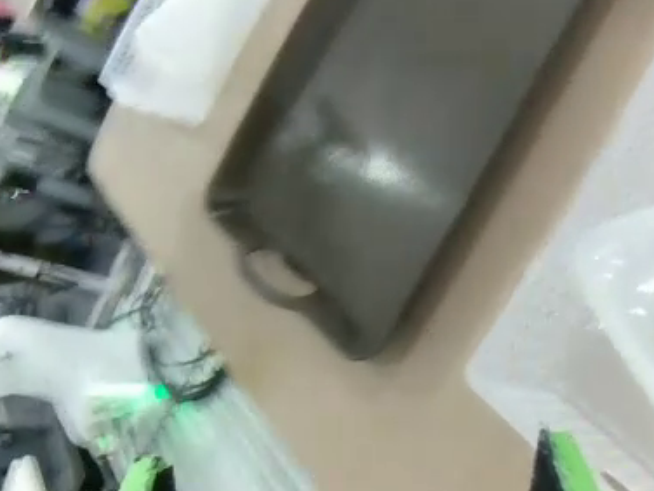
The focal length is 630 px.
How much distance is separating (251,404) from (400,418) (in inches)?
6.59

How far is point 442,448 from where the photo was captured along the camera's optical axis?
15.45 inches

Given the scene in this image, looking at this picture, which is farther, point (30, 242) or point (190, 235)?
point (30, 242)

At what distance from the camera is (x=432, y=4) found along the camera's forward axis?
49.6cm

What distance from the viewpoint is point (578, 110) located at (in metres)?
0.38

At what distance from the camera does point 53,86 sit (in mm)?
2487

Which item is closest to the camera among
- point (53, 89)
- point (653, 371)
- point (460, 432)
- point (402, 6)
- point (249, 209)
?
point (653, 371)

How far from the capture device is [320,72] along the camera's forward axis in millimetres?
576

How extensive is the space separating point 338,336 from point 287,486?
317 millimetres

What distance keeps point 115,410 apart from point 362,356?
60.6 cm

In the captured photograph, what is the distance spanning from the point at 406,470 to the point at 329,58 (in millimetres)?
371

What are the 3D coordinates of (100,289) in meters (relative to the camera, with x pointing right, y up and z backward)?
(-1.059, -0.191, -2.814)

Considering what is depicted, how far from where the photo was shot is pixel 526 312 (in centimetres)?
30.3

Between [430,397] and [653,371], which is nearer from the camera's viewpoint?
[653,371]

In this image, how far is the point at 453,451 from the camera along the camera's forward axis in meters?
0.39

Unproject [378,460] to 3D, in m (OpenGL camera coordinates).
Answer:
(0.036, -0.151, -0.427)

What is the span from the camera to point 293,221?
21.78 inches

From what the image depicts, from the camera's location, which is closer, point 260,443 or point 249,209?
point 249,209

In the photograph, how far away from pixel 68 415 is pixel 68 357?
10.6 cm

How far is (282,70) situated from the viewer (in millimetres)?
591

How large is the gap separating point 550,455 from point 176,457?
0.80 m

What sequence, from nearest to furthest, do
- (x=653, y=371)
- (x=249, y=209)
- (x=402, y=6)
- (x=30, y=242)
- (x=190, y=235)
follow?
1. (x=653, y=371)
2. (x=402, y=6)
3. (x=249, y=209)
4. (x=190, y=235)
5. (x=30, y=242)

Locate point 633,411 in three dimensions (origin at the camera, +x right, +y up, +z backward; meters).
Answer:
(0.166, -0.087, -0.304)
